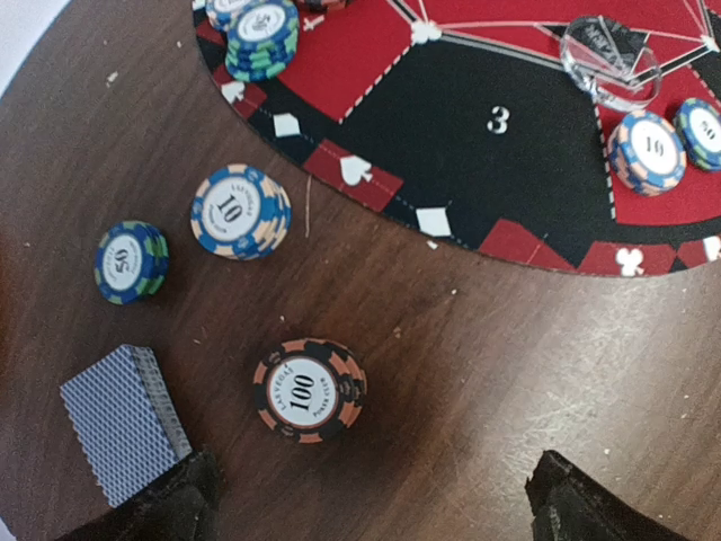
<question>distance from camera to the card deck at (122, 422)?
(A) 216 mm (B) 147 mm</question>
<answer>B</answer>
<question>Report the depth value at the surface at (94, 511).
(A) 161 mm (B) 101 mm</question>
<answer>A</answer>
<question>I need to know which of the surface at (423, 15) and the surface at (287, 352) is farther from the camera.
(A) the surface at (287, 352) (B) the surface at (423, 15)</question>
<answer>B</answer>
<question>Please estimate how far the surface at (238, 201) lies from the surface at (183, 379).
(A) 619 mm (B) 88 mm (C) 169 mm (D) 324 mm</question>
<answer>B</answer>
<question>Estimate how far the surface at (423, 15) lies from the card deck at (122, 422) in the physical scene.
(A) 258 mm (B) 131 mm</question>
<answer>A</answer>
